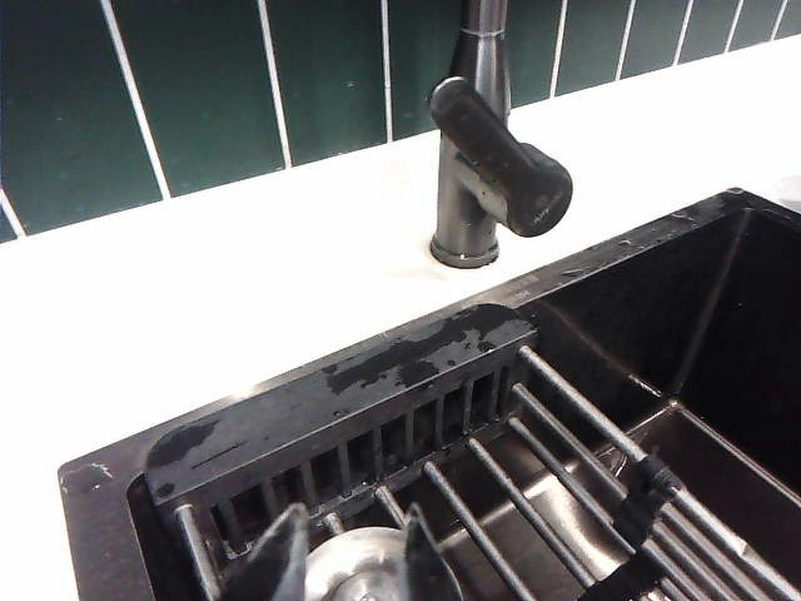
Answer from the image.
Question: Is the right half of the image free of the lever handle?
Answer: no

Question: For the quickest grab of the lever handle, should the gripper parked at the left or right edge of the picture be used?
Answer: right

